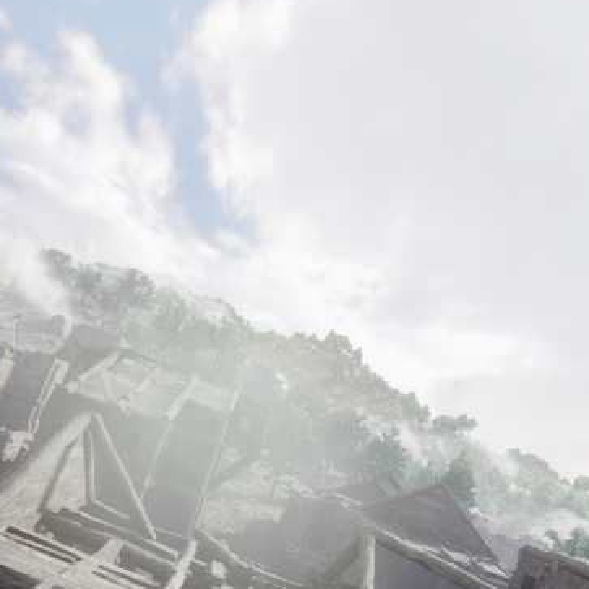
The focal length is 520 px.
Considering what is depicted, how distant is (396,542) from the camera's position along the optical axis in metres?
14.6

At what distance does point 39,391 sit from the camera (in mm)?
38217

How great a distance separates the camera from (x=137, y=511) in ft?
51.2

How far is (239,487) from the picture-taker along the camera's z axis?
4624 cm

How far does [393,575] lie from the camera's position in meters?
26.5

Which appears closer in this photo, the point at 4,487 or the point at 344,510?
the point at 4,487

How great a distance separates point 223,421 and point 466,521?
1504 cm

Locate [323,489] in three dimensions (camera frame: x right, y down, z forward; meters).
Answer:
(2.29, 15.58, 39.11)

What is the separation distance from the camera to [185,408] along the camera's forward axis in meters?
28.3

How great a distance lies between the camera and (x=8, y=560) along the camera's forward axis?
9.85 metres

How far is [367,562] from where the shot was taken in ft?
44.2

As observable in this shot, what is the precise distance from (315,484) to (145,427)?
5131cm

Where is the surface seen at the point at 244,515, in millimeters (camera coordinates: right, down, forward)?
(-3882, 17232, 37765)

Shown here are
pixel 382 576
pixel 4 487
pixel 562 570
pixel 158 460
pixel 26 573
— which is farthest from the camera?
pixel 382 576

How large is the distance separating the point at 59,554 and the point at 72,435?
3.39 m

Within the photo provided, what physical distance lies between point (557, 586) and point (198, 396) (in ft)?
58.8

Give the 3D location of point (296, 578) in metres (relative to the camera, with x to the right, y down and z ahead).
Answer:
(0.09, 14.10, 23.77)

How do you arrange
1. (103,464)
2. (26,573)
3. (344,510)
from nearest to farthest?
1. (26,573)
2. (103,464)
3. (344,510)

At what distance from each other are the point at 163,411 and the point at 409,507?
14926 millimetres

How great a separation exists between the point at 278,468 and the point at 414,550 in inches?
1257

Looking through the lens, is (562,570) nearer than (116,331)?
Yes

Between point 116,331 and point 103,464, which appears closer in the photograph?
point 103,464

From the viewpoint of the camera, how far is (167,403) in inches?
984
